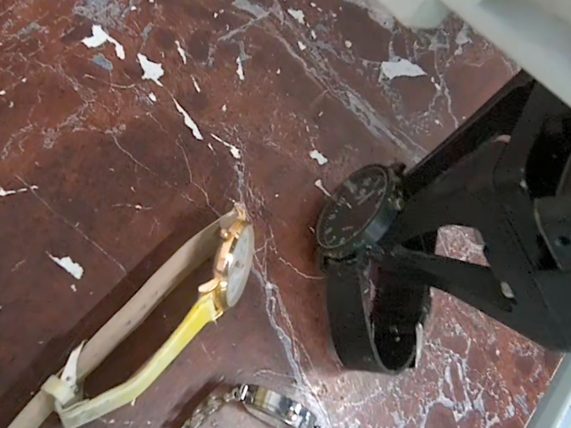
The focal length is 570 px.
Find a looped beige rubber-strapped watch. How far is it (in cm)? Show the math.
Position in the image: (221, 247)
Opposite edges: (100, 329), (151, 382)
Span in pixels = √((151 − 100)² + (382 − 329)²) = 74 px
Actual span ≈ 2.4 cm
Distance from the camera = focal length × actual span ÷ span in pixels = 570 × 2.4 ÷ 74 = 18.5 cm
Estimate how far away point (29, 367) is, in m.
0.188
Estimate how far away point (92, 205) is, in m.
0.210
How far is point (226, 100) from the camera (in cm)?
24.5
